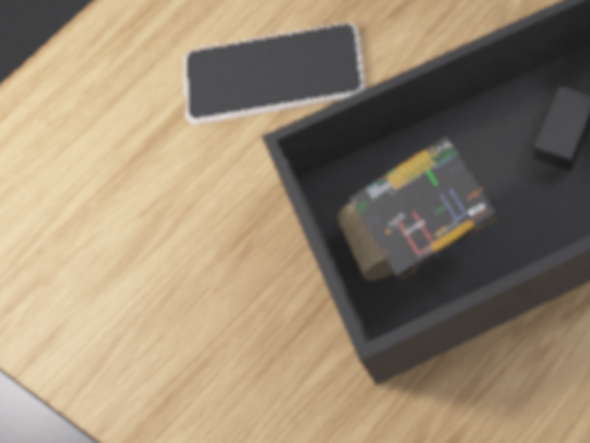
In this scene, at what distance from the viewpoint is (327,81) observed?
89.5cm

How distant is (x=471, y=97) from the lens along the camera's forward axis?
86.1 centimetres

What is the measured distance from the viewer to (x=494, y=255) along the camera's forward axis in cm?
80.3

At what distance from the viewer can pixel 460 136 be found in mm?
851

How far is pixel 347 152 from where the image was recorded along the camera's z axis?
2.835 feet

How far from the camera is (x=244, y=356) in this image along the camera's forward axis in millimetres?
824

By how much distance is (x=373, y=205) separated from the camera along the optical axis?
2.523 feet
